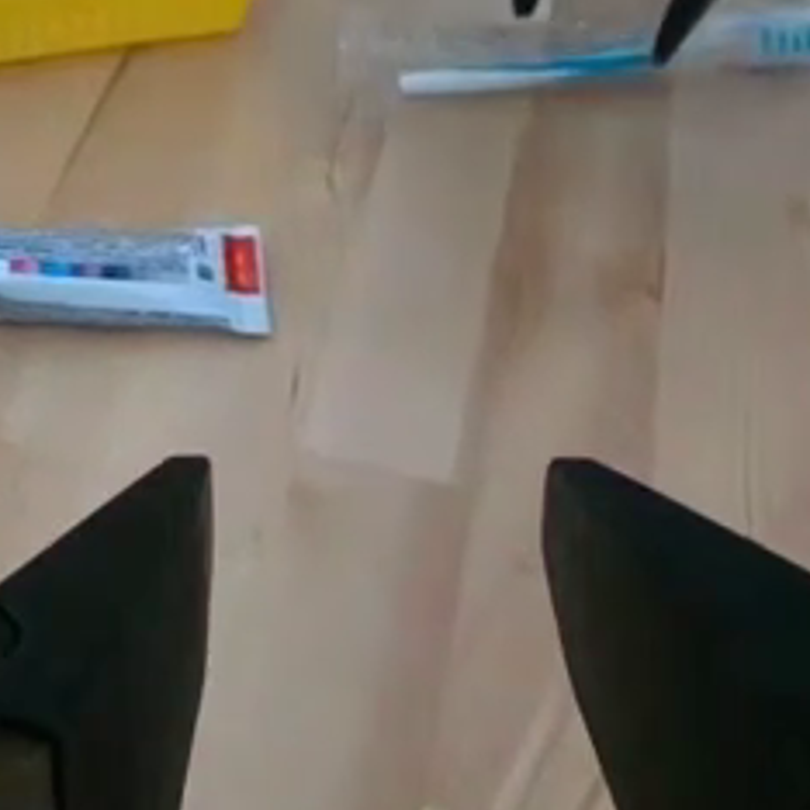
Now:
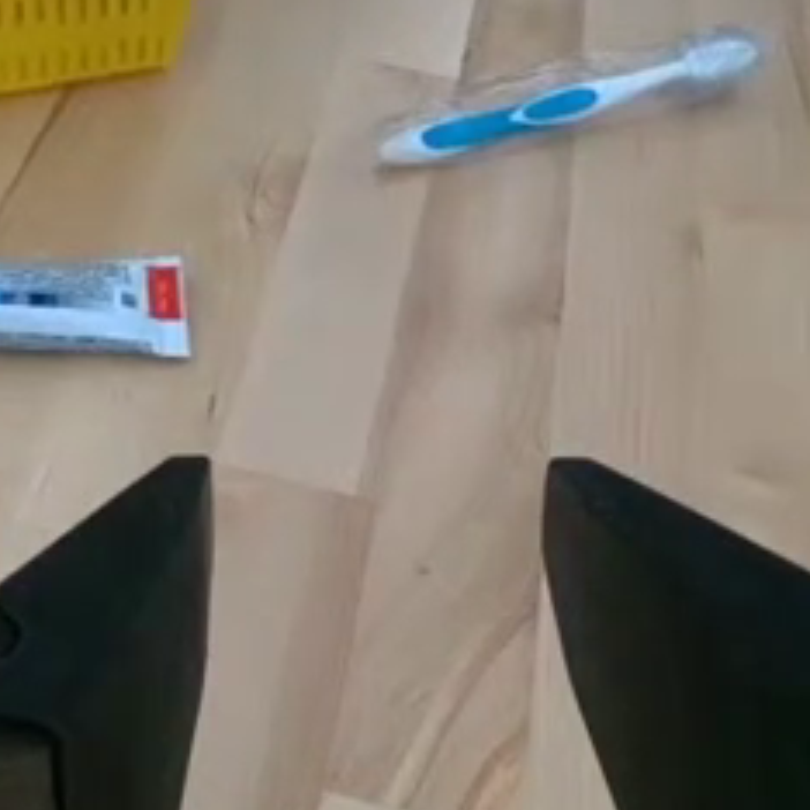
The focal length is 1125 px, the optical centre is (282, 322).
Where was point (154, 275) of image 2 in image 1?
[230, 245]
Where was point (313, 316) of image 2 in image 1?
[399, 291]
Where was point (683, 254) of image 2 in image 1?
[792, 227]
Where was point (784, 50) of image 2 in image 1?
out of view
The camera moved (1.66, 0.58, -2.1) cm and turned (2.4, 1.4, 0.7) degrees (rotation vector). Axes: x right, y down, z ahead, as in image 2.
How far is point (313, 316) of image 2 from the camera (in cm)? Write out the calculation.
In image 1: (399, 291)
Lens distortion: small
Corrected for the turn = (399, 291) rotated by (-2.4, -1.4, -0.7) degrees = (371, 337)
Shift in x = 371 − 313 = 58 px
Pixels from centre = 371 − 282 = 89 px
Depth = (focal length × move right − pixels from centre × move ahead) / shift = (1125 × 1.66 − 89 × (-2.1)) / 58 = (1867.5 − (-186.9)) / 58 = 2054.4 / 58 = 35.4 cm
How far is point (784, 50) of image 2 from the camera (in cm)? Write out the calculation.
In image 1: out of view, so can't triangulate
Depth by eye ≈ 45.8 cm
